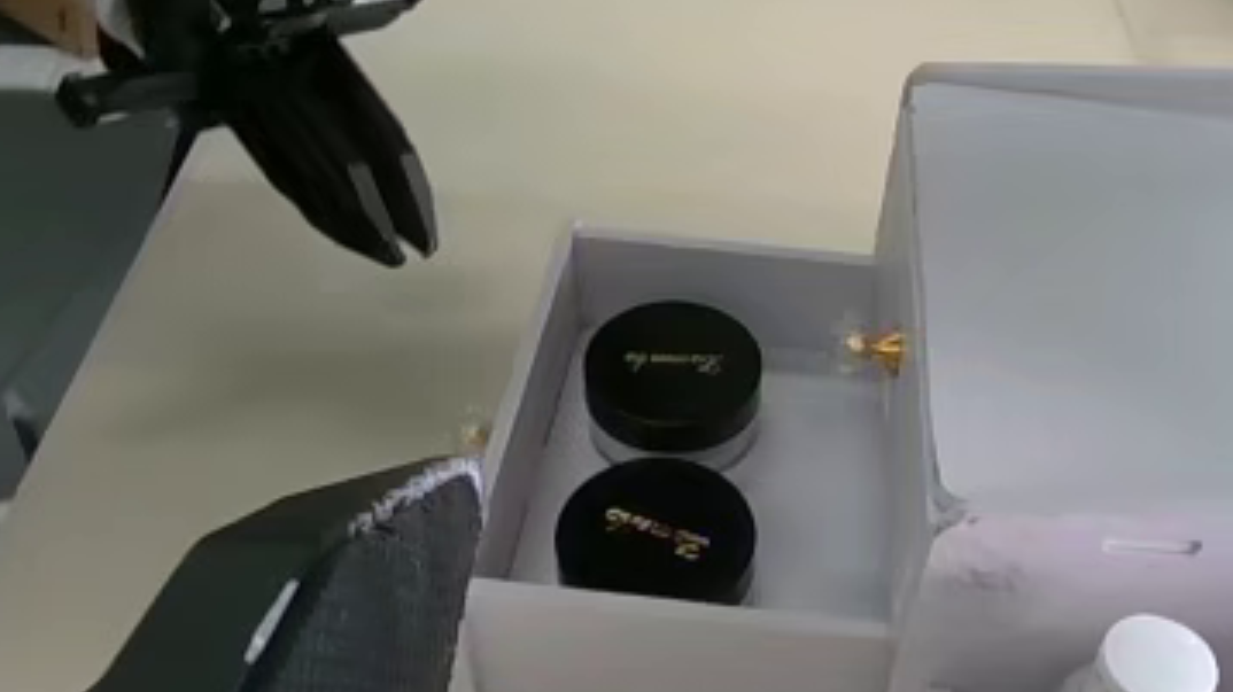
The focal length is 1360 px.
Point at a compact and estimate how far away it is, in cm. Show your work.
Pixel: (673, 370)
Endpoints: (582, 376), (758, 388)
Apparent size = √((758 - 582)² + (388 - 376)²) = 176 px
Actual size ≈ 5.1 cm
Distance from the camera = focal length × actual size / apparent size = 1360 × 5.1 / 176 = 39.4 cm
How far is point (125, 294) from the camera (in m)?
0.449
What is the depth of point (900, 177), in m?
0.372
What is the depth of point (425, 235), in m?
0.403
